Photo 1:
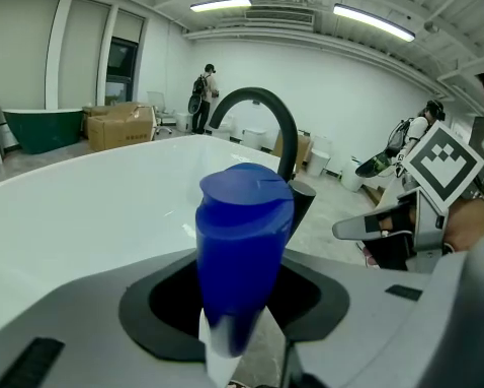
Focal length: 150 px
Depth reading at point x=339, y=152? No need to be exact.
Estimated at 9 feet.
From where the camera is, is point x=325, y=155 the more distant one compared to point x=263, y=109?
No
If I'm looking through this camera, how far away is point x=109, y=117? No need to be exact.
5 feet, roughly.
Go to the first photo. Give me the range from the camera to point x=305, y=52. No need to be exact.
It's 7 feet away.
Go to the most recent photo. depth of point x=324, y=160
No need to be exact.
Approximately 8 feet.
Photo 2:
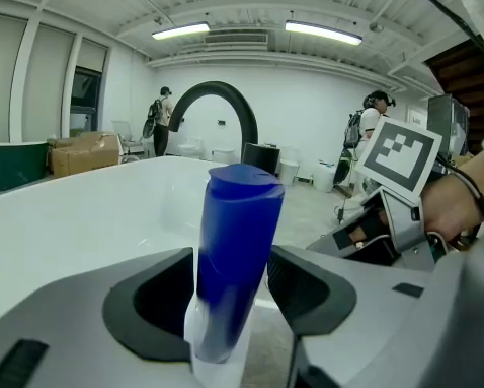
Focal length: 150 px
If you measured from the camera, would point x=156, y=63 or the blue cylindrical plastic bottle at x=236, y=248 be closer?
That's the blue cylindrical plastic bottle at x=236, y=248.
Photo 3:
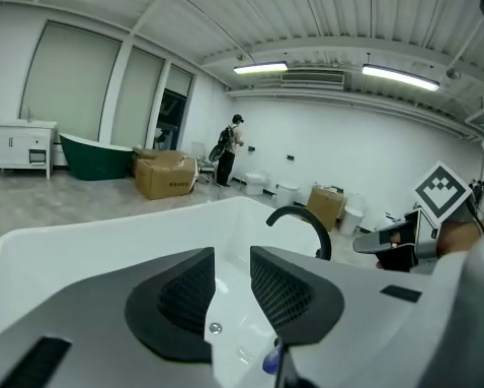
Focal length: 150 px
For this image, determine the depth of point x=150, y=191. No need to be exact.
6 feet.
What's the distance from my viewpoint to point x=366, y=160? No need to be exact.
Approximately 8 feet.
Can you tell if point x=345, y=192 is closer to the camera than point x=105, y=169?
No
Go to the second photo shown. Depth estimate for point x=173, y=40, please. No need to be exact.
Estimated at 7 feet.
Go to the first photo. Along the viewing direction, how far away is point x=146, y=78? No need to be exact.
It's 8 feet away.
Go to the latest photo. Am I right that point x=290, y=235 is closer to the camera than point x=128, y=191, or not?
Yes
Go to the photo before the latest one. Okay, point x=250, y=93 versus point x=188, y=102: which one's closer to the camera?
Closer: point x=188, y=102
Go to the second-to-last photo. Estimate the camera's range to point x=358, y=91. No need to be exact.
It's roughly 8 feet from the lens.
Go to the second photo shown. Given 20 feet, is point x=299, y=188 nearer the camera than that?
Yes
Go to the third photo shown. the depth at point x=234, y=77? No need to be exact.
Estimated at 11 feet.
